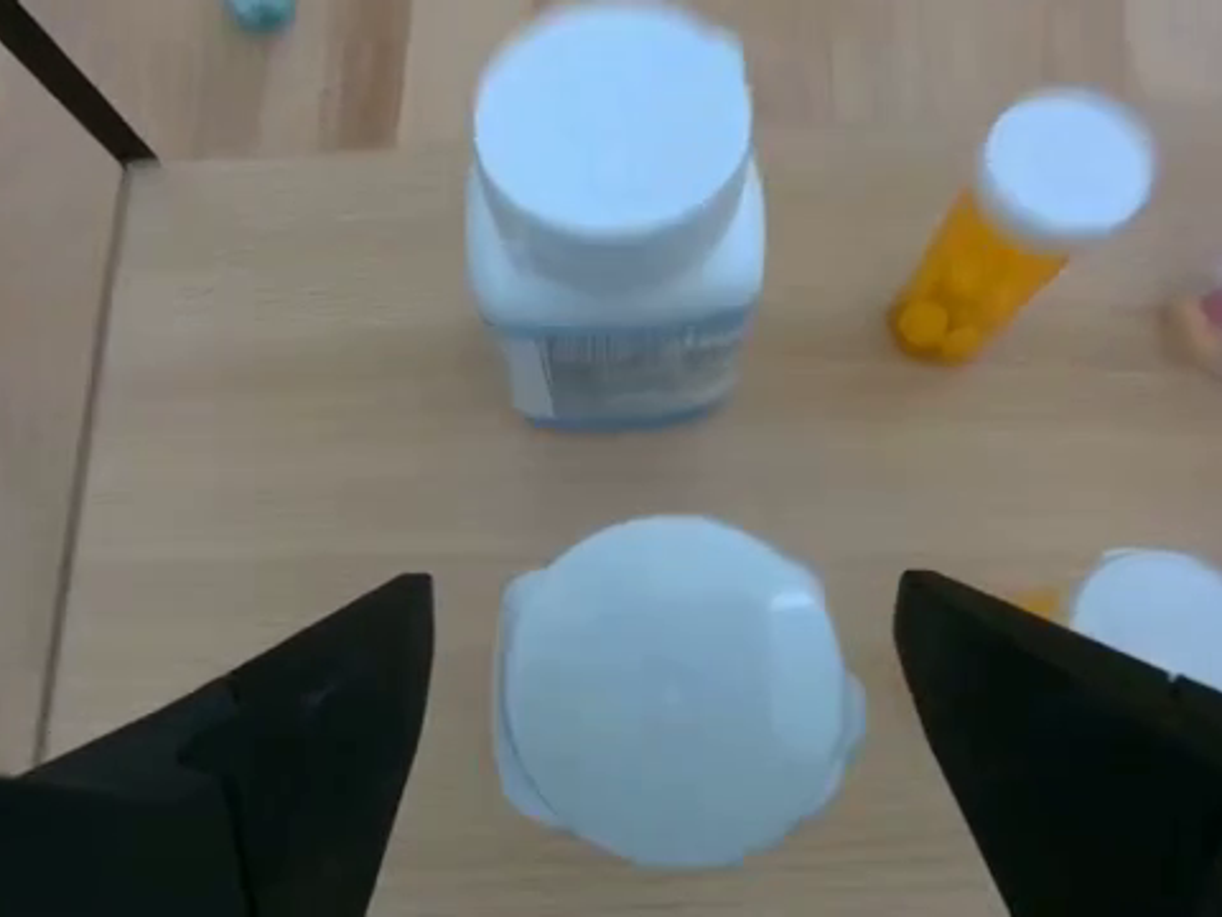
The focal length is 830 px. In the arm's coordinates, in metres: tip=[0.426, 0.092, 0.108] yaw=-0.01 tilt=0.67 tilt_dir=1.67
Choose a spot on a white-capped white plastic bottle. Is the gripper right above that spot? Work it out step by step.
White-capped white plastic bottle: at (663, 689)
Where the gripper would land: (665, 604)
Offset right in the image ≈ -0.001 m
Offset up in the image ≈ -0.011 m
Image right, in the arm's axes = (cos(yaw), sin(yaw)) = (cos(-0.01), sin(-0.01)) = (1.000, -0.010)
Image up, in the arm's axes = (-sin(yaw), cos(yaw)) = (0.010, 1.000)
Move = offset right * image right + offset up * image up = -0.001 * (1.000, -0.010) + (-0.011) * (0.010, 1.000) = (-0.001, -0.011) m
Target = tip + move = (0.426, 0.092) + (-0.001, -0.011) = (0.425, 0.081) m
Length of the move = sqrt((-0.001)^2 + (-0.011)^2) = 0.011 m
Lined up (within 0.02 m)? 0.011 < 0.02, so yes
